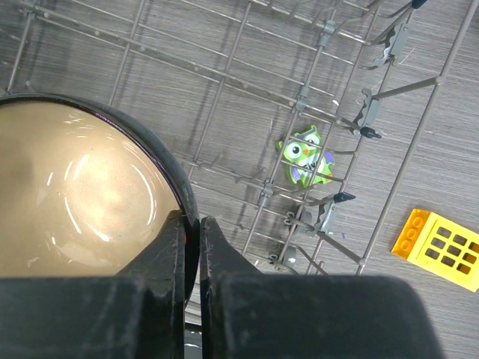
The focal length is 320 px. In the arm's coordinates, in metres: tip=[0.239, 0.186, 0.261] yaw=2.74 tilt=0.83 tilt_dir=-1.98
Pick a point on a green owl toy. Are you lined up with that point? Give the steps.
Green owl toy: at (301, 155)
Going straight down, the gripper lands at: (196, 190)
Gap right in the image ≈ 0.122 m
Gap up in the image ≈ 0.042 m
Image right, in the arm's axes = (cos(yaw), sin(yaw)) = (cos(2.74), sin(2.74)) = (-0.920, 0.391)
Image up, in the arm's axes = (-sin(yaw), cos(yaw)) = (-0.391, -0.920)
Move = gap right × image right + gap up × image up = 0.122 × (-0.920, 0.391) + 0.042 × (-0.391, -0.920) = (-0.129, 0.009) m
New position = tip + move = (0.239, 0.186) + (-0.129, 0.009) = (0.110, 0.195) m
Distance to move = √((-0.129)² + 0.009²) = 0.129 m
Lined up (within 0.02 m)? 0.129 ≥ 0.02, so no
